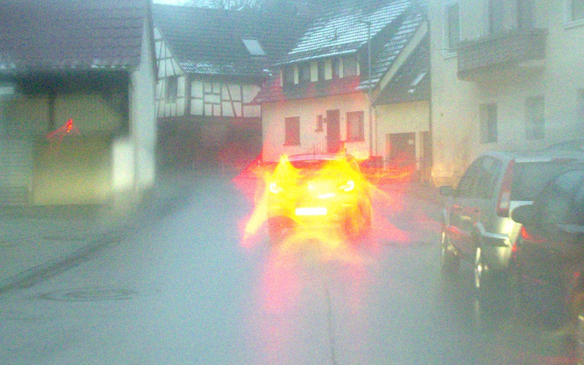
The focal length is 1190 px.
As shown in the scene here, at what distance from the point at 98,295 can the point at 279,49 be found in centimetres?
5403

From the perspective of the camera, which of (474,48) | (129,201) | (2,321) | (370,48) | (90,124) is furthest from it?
(370,48)

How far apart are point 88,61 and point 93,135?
299cm

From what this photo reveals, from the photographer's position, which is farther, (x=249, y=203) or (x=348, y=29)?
(x=348, y=29)

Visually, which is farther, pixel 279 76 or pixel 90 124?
pixel 279 76

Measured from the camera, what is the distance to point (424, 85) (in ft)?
167

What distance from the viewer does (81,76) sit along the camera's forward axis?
94.2 feet

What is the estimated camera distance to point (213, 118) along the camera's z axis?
204 feet

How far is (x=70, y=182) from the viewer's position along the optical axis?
32537 millimetres

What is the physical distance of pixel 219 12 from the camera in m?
66.2

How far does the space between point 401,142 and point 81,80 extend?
2618 cm

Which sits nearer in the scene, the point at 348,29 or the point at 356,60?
the point at 356,60

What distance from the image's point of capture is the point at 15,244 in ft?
60.5

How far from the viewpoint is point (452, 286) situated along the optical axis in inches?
516

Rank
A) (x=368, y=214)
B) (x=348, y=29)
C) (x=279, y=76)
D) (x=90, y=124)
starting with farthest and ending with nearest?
(x=279, y=76) → (x=348, y=29) → (x=90, y=124) → (x=368, y=214)

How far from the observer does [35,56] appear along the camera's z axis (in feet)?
93.0

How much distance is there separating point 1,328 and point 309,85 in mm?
49595

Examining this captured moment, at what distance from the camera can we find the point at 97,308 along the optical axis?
1177 centimetres

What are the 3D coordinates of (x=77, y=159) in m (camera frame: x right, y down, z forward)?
(-5.86, -0.63, 32.53)

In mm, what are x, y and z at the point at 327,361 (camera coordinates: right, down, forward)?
(263, 1311, 8794)

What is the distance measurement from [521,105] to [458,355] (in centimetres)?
2678

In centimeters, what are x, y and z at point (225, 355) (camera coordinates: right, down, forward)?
(-50, 131, 907)

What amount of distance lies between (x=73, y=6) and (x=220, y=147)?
32.7 meters
